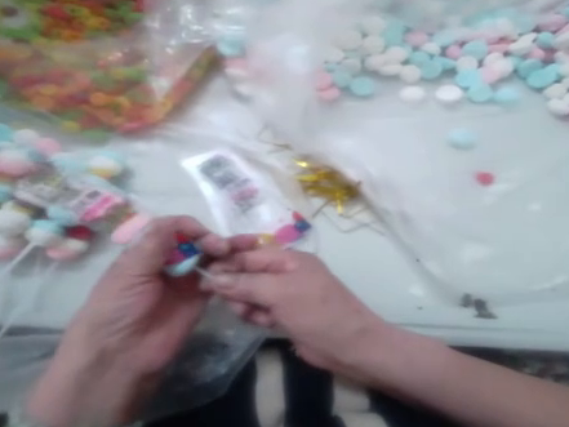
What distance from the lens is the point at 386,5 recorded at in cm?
39.6

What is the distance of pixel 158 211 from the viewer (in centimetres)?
39.4

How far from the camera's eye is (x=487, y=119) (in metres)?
0.433

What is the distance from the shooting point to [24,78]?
0.384 meters

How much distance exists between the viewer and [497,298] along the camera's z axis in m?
0.384

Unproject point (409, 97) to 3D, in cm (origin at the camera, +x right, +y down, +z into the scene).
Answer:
(13.9, -17.0, 42.8)

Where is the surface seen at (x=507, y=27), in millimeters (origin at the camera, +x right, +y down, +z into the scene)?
(249, -273, 414)

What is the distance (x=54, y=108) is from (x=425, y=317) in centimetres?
42.9

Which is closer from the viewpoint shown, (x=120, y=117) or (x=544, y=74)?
(x=120, y=117)

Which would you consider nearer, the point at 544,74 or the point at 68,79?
the point at 68,79

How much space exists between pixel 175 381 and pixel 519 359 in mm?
515

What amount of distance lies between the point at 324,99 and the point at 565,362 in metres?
0.591

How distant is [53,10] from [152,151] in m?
0.247

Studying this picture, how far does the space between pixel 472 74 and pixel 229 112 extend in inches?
11.05

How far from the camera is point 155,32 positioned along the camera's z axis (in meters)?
0.375

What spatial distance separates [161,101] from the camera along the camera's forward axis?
38.5 cm

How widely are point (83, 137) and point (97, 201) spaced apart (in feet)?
0.589

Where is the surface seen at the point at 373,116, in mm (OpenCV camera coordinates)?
(95, -137, 417)

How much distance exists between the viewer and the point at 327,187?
1.298 ft

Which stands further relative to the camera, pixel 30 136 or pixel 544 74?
pixel 544 74

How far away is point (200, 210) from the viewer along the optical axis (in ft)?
1.292
